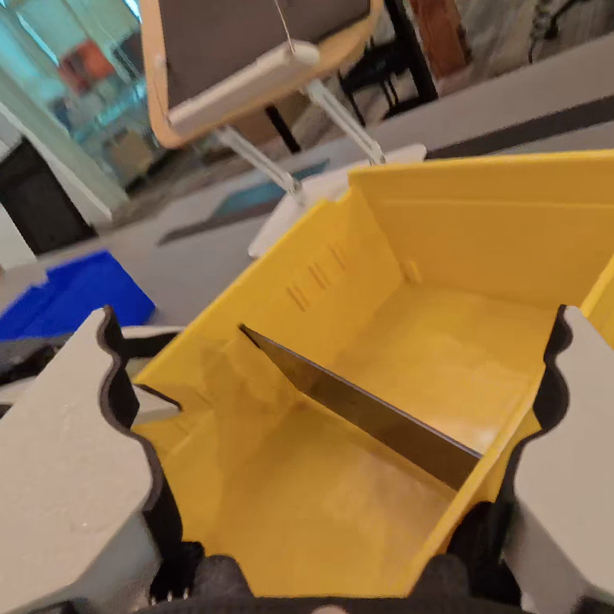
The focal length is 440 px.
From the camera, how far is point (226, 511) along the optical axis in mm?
287

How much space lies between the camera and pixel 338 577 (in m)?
0.218

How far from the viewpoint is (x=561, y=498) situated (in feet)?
0.212

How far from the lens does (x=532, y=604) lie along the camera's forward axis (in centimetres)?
6.4

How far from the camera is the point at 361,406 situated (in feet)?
0.761

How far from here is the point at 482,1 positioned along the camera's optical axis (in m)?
3.333

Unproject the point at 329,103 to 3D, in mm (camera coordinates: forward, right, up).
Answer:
(450, 25, 201)

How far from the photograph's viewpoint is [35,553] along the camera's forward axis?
0.062 meters

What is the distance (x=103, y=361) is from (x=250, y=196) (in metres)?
0.709

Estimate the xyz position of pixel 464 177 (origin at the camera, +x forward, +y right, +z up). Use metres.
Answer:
(0.251, 0.092, 0.073)

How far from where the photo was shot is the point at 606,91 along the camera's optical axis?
0.403 m

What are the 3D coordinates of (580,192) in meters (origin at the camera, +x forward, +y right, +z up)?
(0.203, 0.131, 0.054)

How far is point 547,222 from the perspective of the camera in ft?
0.744
